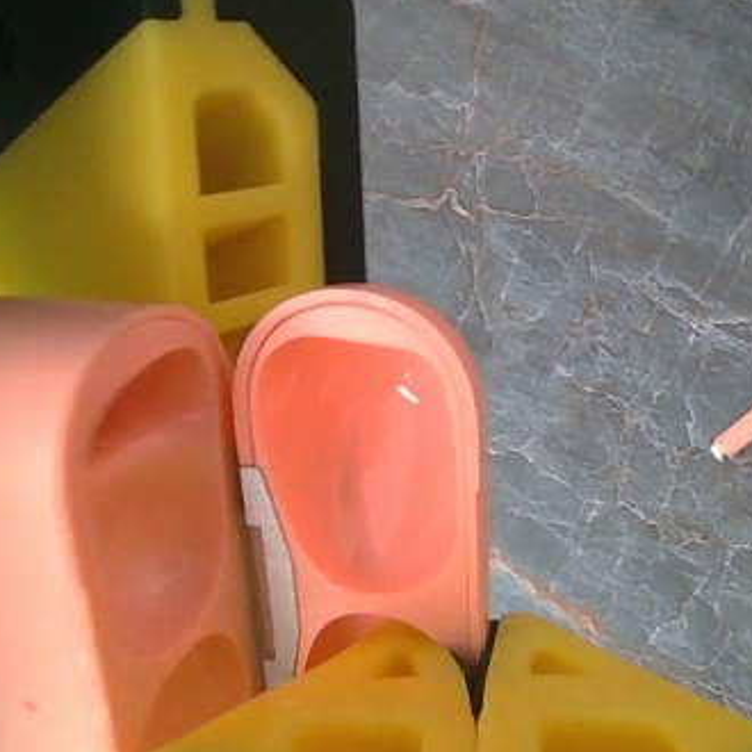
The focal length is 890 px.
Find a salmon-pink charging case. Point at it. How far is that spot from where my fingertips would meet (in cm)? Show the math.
Where the fingertips would meet: at (486, 665), depth ~ 9.3 cm
Salmon-pink charging case: at (361, 395), depth ~ 7.9 cm
Forward = object depth - fingertip depth = 7.9 - 9.3 = -1.4 cm
Right of the fingertips ~ -1.1 cm
Down from the fingertips ~ -2.9 cm
Total distance = sqrt(forward**2 + right**2 + down**2) = sqrt((-1.4)**2 + (-1.1)**2 + (-2.9)**2) = 3.4 cm
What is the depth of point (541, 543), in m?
0.245
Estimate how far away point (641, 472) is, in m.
0.239
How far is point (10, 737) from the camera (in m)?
0.078
